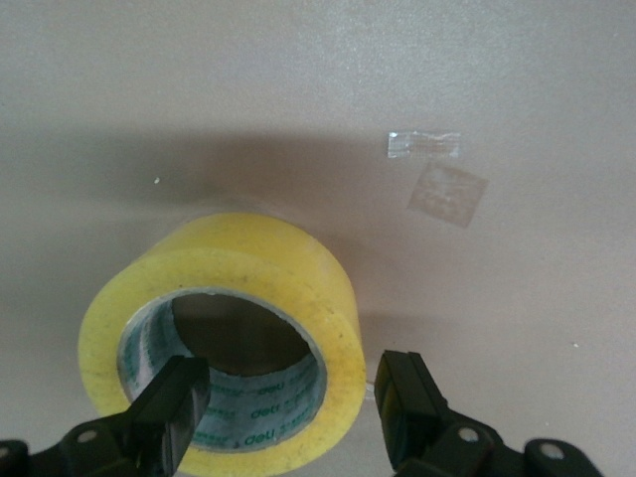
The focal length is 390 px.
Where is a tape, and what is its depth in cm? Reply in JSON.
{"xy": [268, 285], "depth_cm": 13.6}
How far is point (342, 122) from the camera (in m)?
0.164
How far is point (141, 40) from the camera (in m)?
0.155
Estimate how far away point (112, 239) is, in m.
0.183
